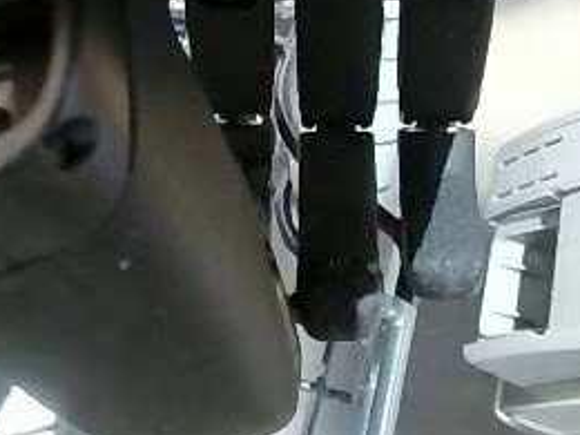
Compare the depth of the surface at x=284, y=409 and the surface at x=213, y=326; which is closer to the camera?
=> The surface at x=213, y=326.
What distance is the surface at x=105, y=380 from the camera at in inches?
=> 3.0 in.
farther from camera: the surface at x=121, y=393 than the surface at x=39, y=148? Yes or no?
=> Yes.
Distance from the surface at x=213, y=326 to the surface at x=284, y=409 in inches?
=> 1.1 in.
